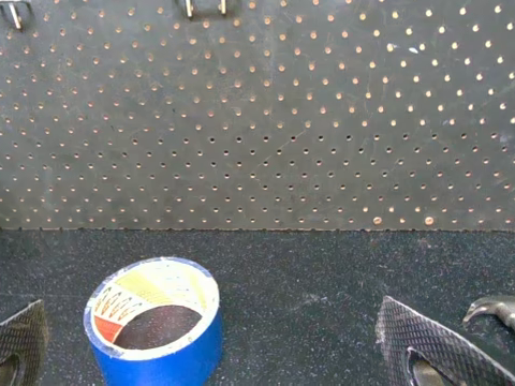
Operator: Find the distance between the pegboard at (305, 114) and the camera.
Robot: about 31.8 cm
Operator: Hey, is the tape roll within 40 cm of your fingertips right now? True or false?
Robot: true
Operator: How close are the fingertips to the hammer, distance-wise?
Robot: about 28.3 cm
Operator: left or right of the jaws: the pegboard
Robot: right
